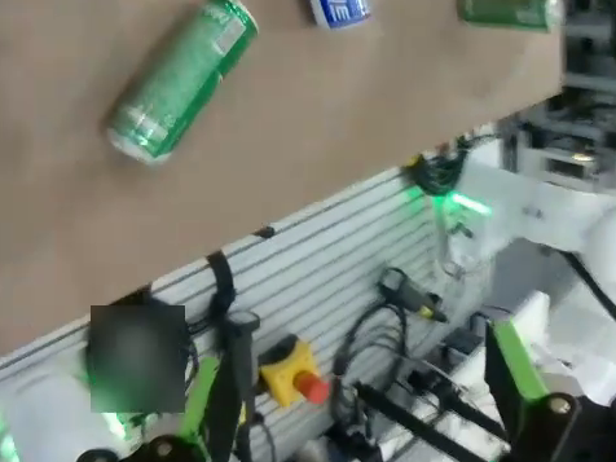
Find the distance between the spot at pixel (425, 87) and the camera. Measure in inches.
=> 21.7 inches
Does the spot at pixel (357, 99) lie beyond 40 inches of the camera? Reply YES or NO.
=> NO
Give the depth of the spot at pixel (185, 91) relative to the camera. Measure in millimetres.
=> 319 millimetres
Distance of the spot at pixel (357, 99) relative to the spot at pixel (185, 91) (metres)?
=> 0.225 metres
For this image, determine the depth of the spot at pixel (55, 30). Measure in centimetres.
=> 28.7 centimetres
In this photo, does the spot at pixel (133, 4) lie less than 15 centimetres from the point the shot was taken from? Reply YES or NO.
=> NO
